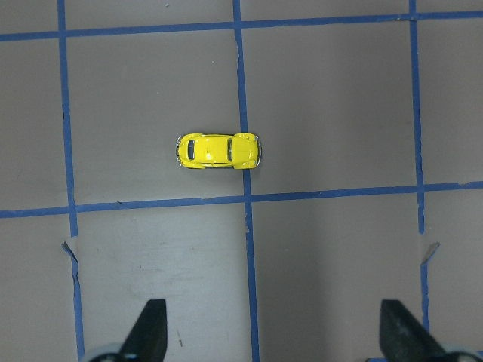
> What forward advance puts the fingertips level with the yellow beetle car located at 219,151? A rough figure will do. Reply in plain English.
Something like 30 centimetres.
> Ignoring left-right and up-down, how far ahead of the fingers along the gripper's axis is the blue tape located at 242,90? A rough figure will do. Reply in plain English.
Roughly 34 centimetres.
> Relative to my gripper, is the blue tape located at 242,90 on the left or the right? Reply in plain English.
It's left for the blue tape located at 242,90.
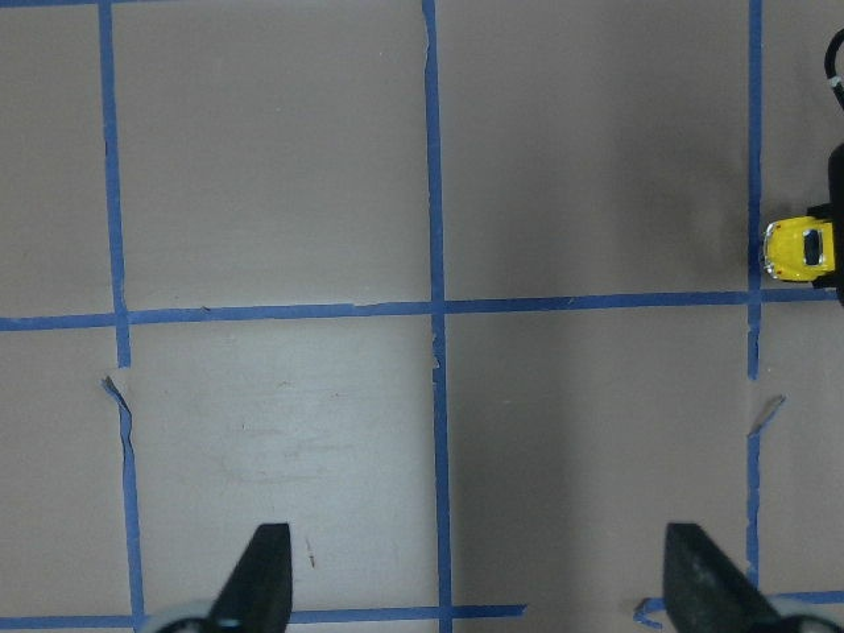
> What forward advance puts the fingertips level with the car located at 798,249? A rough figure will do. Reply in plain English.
Something like 27 centimetres.
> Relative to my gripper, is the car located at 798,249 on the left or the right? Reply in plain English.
It's right for the car located at 798,249.
